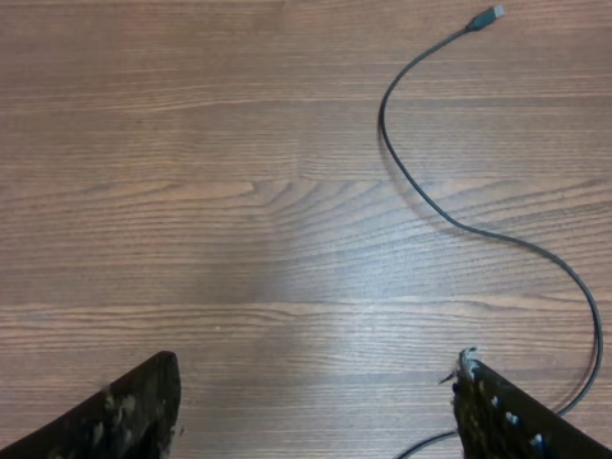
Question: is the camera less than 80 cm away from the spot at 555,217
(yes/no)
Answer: yes

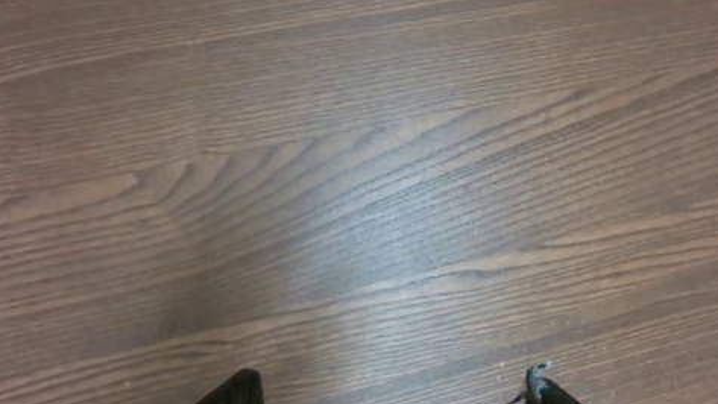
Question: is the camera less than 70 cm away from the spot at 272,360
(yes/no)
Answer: yes

